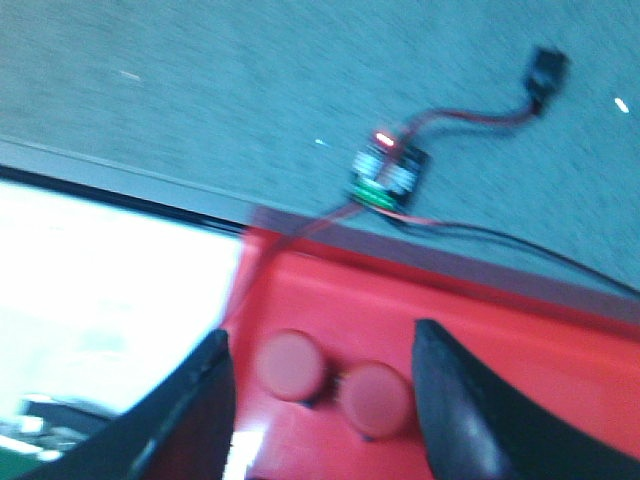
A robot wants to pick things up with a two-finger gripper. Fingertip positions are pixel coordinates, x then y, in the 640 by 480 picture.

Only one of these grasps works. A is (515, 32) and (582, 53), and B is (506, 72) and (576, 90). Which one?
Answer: B

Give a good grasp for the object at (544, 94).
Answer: [[507, 76], [573, 94]]

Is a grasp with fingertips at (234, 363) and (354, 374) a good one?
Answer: No

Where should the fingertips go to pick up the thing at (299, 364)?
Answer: [[249, 395], [335, 343]]

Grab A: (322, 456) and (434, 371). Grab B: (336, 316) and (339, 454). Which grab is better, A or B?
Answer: A

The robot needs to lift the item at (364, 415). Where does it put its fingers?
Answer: [[356, 347], [381, 460]]

